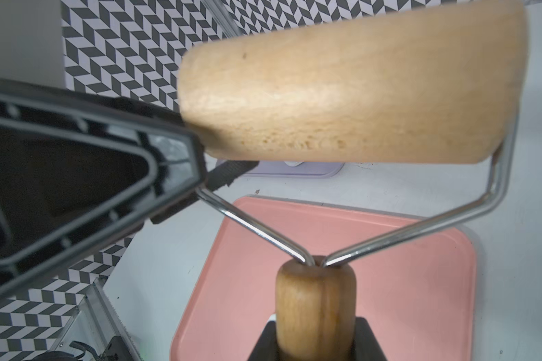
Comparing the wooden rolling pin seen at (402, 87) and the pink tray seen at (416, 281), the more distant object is the pink tray.
